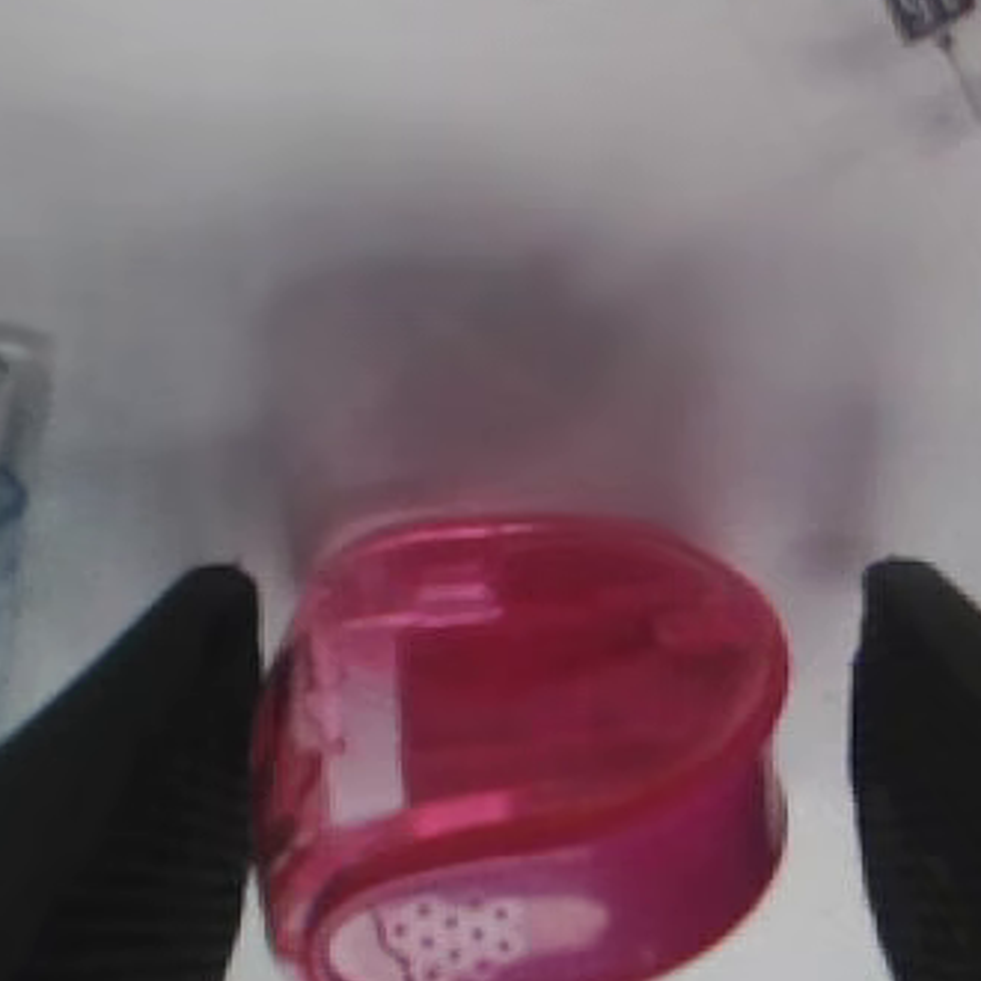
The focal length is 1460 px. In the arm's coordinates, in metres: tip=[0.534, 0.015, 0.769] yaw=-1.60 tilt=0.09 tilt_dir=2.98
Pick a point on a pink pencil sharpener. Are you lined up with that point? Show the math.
Pink pencil sharpener: at (527, 750)
Where the gripper would land: (562, 667)
Error right in the picture ≈ -0.003 m
Error up in the picture ≈ 0.010 m, ignoring height (the point only appears below the landing spot because of the viewpoint)
Picture right, in the arm's axes = (cos(yaw), sin(yaw)) = (cos(-1.60), sin(-1.60)) = (-0.029, -1.000)
Picture up, in the arm's axes = (-sin(yaw), cos(yaw)) = (1.000, -0.029)
Move = error right × picture right + error up × picture up = -0.003 × (-0.029, -1.000) + 0.010 × (1.000, -0.029) = (0.010, 0.003) m
New position = tip + move = (0.534, 0.015) + (0.010, 0.003) = (0.544, 0.018) m
Distance to move = √(0.010² + 0.003²) = 0.010 m
Lined up (within 0.02 m)? 0.010 < 0.02, so yes
